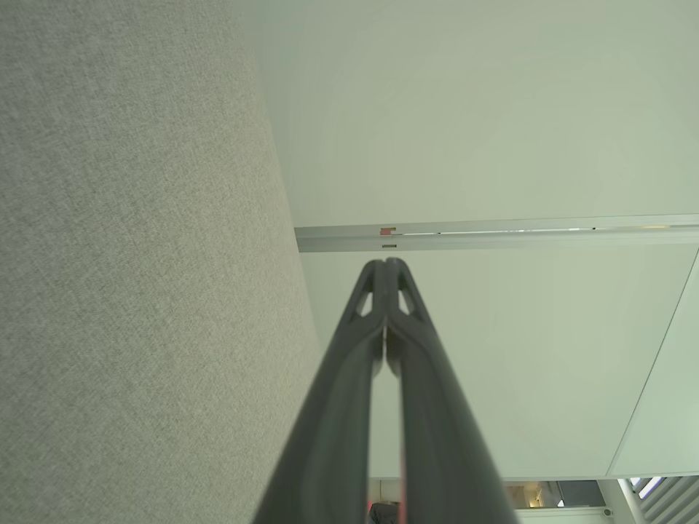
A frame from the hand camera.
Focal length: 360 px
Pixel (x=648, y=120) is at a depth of 62.0 cm.
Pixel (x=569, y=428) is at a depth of 105.6 cm.
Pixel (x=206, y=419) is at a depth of 27.4 cm.
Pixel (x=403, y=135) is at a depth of 70.6 cm.
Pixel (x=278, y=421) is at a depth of 40.9 cm.
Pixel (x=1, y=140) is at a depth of 13.8 cm.
